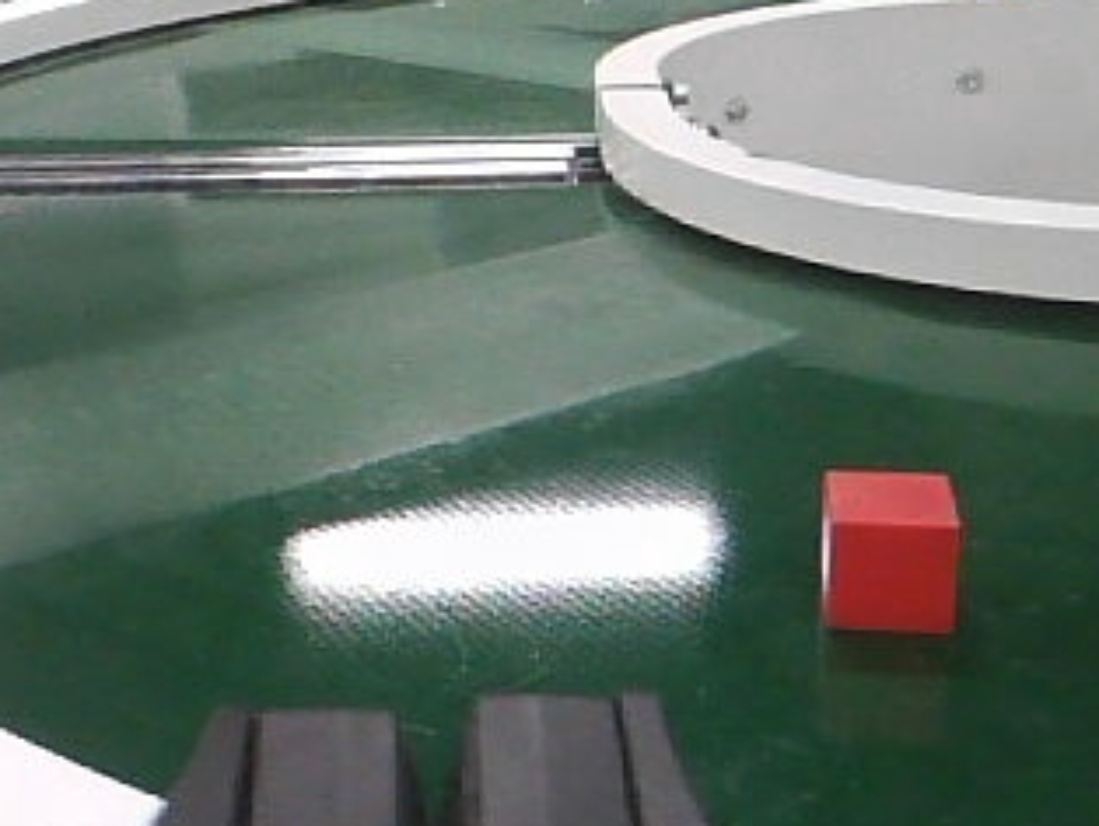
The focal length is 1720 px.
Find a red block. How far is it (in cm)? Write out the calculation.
Position in the image: (887, 519)
Opposite edges: (892, 474), (892, 631)
Size in pixels = 631 − 474 = 157 px
Real size ≈ 4.7 cm
Distance = focal length × real size / size in pixels = 1720 × 4.7 / 157 = 51.5 cm
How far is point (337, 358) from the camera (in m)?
0.73
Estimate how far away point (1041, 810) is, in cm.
41.5
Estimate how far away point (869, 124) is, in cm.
128.5
